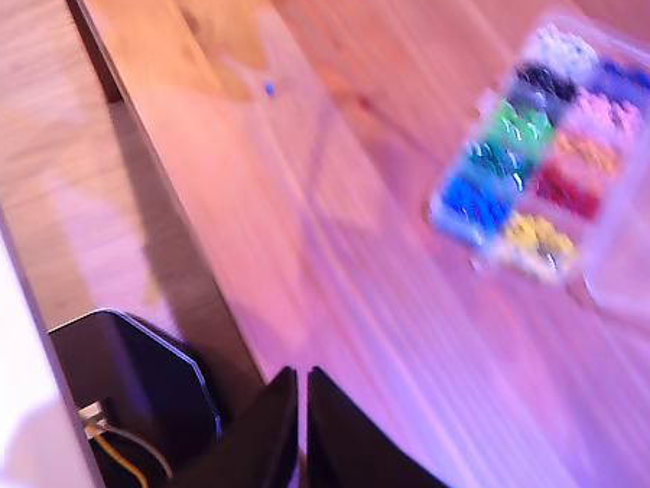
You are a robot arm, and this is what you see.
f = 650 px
- depth at the blue pin seen at (x=270, y=87) (cm): 31.1
- farther target (the spot at pixel (x=6, y=134), the box seen at (x=549, y=153)): spot at pixel (x=6, y=134)
- real distance the spot at pixel (x=514, y=467) to the spot at pixel (x=319, y=316) (cm): 9.2
